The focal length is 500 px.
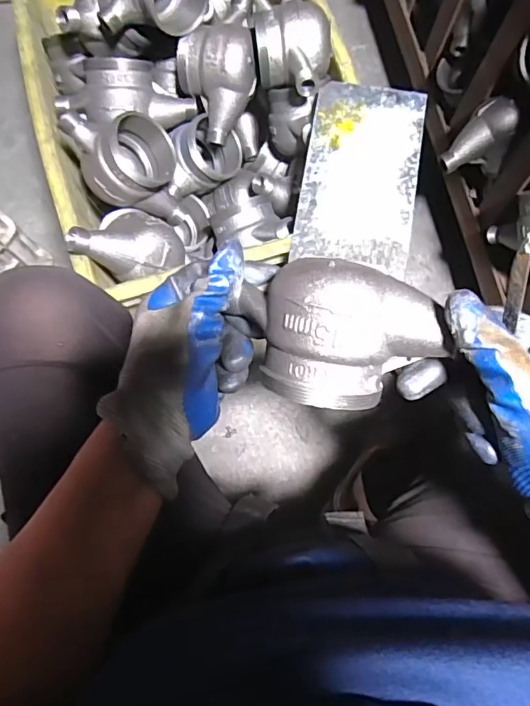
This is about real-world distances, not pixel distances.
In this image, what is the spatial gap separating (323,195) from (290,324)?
291 mm

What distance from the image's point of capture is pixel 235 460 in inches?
30.65

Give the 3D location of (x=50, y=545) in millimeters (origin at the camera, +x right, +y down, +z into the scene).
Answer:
(-110, 99, 257)

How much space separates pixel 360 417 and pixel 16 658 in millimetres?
617

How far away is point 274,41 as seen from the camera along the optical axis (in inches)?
21.06

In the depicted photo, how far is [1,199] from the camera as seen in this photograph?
873 mm

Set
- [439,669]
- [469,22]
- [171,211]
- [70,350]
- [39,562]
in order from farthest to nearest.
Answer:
[469,22] → [171,211] → [70,350] → [39,562] → [439,669]

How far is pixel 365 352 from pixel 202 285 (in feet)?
0.341

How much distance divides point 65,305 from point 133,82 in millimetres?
323

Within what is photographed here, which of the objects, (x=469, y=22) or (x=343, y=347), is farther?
(x=469, y=22)

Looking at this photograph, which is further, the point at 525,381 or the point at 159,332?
the point at 159,332

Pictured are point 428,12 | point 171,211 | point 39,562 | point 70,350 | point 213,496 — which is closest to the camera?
point 39,562

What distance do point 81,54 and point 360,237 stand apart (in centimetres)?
41.4

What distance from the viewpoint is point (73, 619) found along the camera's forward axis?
24.0 centimetres

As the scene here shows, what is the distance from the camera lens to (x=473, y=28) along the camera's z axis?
66.0cm

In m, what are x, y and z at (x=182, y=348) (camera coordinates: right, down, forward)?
(-0.047, -0.003, 0.285)

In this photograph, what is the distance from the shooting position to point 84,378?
1.198 feet

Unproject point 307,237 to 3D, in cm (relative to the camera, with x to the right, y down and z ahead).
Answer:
(4.4, -12.0, 51.9)

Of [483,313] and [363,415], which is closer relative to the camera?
[483,313]

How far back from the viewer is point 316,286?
27.6 cm

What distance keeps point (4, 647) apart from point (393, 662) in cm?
17.9

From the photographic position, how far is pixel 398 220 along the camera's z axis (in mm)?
523

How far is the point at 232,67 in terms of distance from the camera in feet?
1.806
